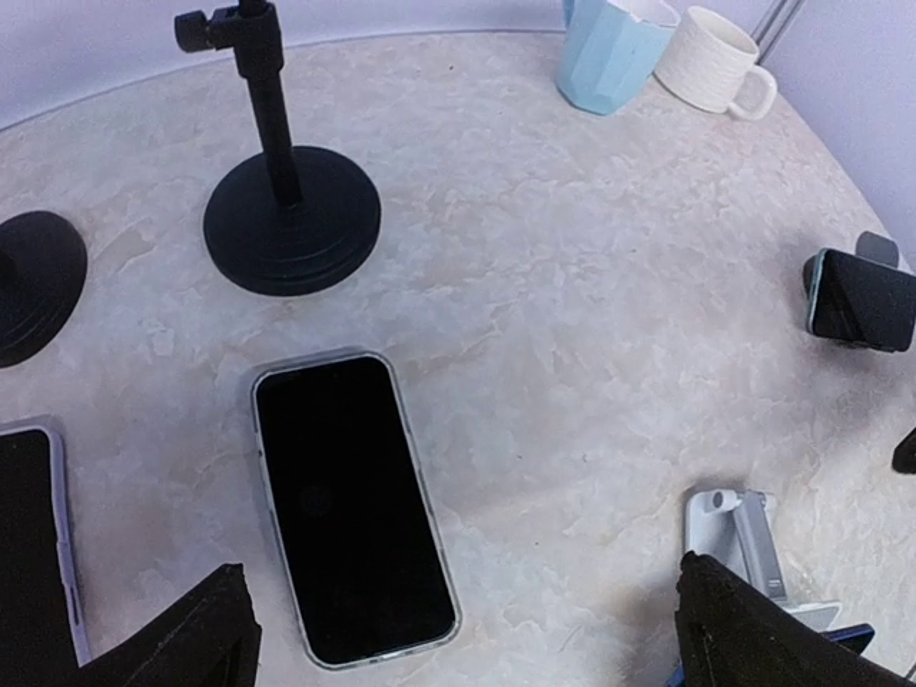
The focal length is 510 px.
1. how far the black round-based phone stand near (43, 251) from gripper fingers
326 millimetres.
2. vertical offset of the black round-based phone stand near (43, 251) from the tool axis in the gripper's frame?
Up by 34 millimetres.
